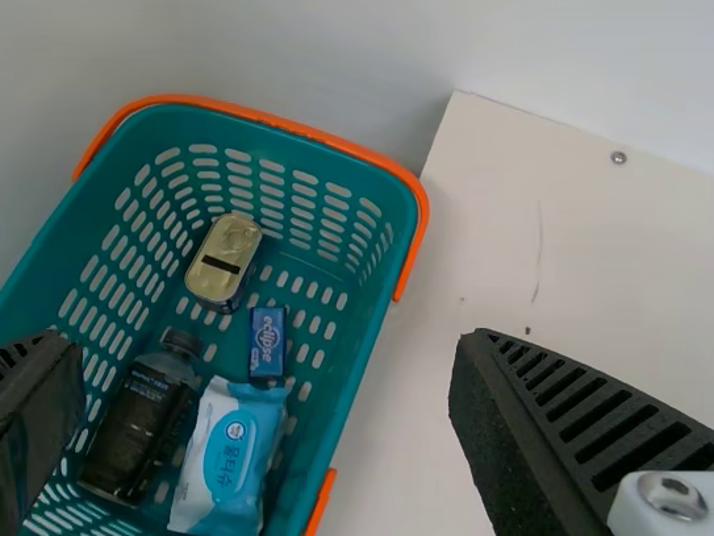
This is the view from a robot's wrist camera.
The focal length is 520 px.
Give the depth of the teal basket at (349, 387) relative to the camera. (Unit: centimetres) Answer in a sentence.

Along the camera's viewing axis, the teal basket at (349, 387) is 33.7 cm out.

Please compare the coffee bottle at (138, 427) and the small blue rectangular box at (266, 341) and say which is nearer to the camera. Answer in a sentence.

Between the coffee bottle at (138, 427) and the small blue rectangular box at (266, 341), the one that comes first in depth is the coffee bottle.

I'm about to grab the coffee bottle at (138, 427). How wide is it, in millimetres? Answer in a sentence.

The breadth of the coffee bottle at (138, 427) is about 81 mm.

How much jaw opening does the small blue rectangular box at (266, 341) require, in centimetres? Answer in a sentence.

The true width of the small blue rectangular box at (266, 341) is 3.5 cm.

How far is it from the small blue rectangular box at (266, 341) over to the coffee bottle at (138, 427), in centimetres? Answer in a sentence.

The actual distance between the small blue rectangular box at (266, 341) and the coffee bottle at (138, 427) is close to 15.0 cm.

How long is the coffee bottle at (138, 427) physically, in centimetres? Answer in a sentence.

Taking its longest dimension, the coffee bottle at (138, 427) measures about 16.3 cm.

